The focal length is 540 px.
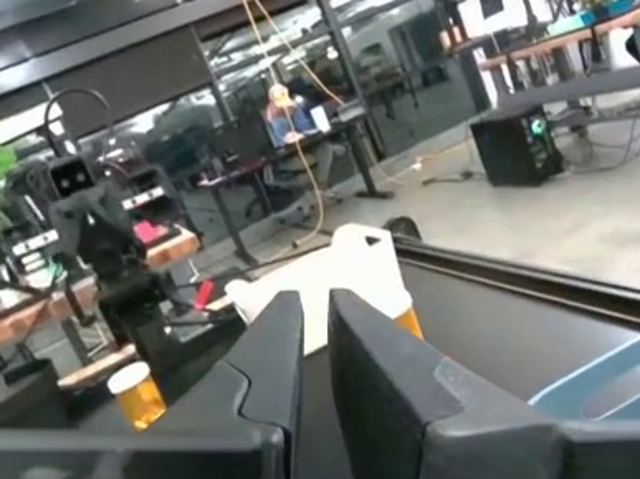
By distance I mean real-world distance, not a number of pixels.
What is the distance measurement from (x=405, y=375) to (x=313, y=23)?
206.94 inches

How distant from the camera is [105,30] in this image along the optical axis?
4007 mm

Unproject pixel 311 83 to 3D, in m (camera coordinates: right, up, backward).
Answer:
(-0.085, 1.426, -4.908)

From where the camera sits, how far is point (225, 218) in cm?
463.2

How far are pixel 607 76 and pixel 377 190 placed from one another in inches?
87.41

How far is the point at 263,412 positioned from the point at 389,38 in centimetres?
565.7

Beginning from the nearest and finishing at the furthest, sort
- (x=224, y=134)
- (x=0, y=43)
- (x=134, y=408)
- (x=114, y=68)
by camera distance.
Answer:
(x=134, y=408), (x=0, y=43), (x=114, y=68), (x=224, y=134)

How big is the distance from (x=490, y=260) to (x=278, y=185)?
4327 mm

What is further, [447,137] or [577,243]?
[447,137]

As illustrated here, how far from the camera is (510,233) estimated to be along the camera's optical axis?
3.047m

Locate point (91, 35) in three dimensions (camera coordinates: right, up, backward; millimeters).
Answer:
(-1759, 1573, -3967)

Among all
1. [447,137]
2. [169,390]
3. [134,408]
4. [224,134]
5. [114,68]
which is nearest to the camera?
[134,408]

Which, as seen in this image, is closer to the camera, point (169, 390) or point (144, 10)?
point (169, 390)

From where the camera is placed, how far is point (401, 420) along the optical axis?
0.067 m

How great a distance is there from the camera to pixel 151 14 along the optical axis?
13.696ft

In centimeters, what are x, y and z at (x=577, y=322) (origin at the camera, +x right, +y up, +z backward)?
(21.5, -7.0, -47.4)

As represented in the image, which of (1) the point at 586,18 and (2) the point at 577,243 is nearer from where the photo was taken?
(2) the point at 577,243

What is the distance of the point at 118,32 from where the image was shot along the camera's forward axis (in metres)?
4.063

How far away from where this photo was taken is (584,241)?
2617mm

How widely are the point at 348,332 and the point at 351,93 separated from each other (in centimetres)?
524.8

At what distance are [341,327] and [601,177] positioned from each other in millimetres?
3638

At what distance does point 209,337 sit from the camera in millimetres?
753

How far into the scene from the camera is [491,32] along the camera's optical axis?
3.863 metres
